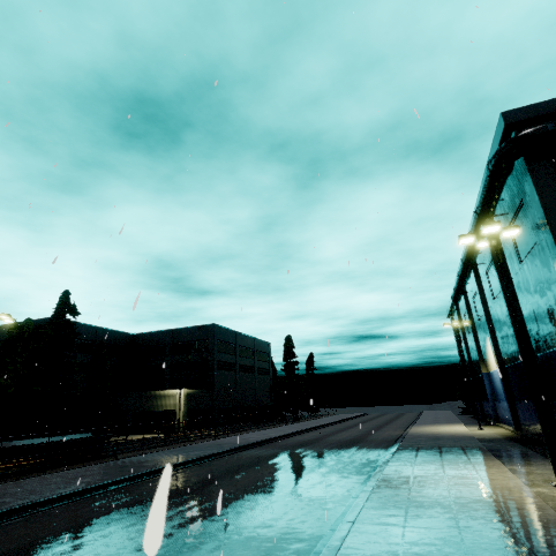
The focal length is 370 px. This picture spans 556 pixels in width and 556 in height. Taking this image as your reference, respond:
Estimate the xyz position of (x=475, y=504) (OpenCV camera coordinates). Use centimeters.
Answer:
(576, 658, 1147)

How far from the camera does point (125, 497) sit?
50.4 ft

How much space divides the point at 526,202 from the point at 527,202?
16 cm

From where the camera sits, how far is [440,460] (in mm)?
19192

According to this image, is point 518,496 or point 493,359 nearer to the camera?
point 518,496

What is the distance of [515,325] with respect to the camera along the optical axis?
51.7ft

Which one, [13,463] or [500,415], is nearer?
[13,463]

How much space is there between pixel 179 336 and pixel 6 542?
169ft

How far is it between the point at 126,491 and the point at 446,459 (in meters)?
15.3

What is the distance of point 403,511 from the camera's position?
11.1 metres

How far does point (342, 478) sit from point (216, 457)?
11073 mm

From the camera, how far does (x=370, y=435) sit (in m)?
36.5

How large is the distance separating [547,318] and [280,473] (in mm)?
16358

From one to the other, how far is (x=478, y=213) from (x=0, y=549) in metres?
27.0

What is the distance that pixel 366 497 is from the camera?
12.6 meters

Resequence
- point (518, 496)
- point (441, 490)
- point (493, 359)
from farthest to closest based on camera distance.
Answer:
point (493, 359) > point (441, 490) > point (518, 496)

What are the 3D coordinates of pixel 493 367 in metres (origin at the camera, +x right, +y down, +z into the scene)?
(21.39, 8.77, 38.23)

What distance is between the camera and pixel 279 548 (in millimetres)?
9443

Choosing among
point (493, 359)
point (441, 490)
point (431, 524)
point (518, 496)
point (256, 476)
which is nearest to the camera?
point (431, 524)

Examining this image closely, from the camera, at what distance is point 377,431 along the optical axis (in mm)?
39819

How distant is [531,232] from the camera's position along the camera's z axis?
812 inches

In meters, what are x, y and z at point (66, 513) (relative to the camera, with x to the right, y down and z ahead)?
(-7.44, 8.21, 13.30)

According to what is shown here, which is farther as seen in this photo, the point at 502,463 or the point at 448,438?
the point at 448,438
